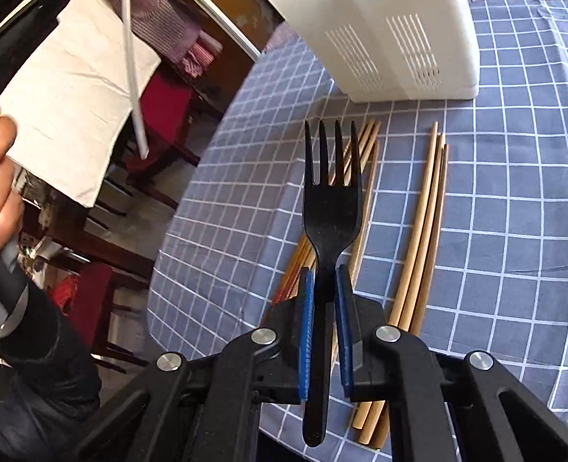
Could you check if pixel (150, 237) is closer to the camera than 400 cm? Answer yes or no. yes
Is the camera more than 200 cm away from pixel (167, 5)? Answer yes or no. no
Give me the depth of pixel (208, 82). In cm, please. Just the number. 141.7
